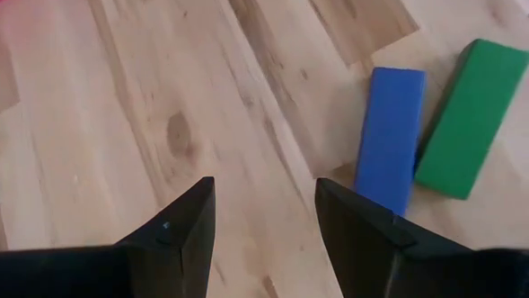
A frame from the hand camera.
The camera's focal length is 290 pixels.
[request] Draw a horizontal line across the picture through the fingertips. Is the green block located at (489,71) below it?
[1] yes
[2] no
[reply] 2
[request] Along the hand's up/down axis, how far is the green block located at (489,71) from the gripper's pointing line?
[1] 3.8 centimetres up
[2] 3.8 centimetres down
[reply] 1
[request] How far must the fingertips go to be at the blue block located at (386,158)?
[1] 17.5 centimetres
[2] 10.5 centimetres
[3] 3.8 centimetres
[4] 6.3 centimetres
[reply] 4
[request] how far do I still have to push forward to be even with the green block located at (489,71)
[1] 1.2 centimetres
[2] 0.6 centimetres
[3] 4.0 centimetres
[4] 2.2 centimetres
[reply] 3
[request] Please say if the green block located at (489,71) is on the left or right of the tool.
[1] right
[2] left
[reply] 1
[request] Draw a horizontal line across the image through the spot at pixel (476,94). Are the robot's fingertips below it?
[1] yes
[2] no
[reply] 1
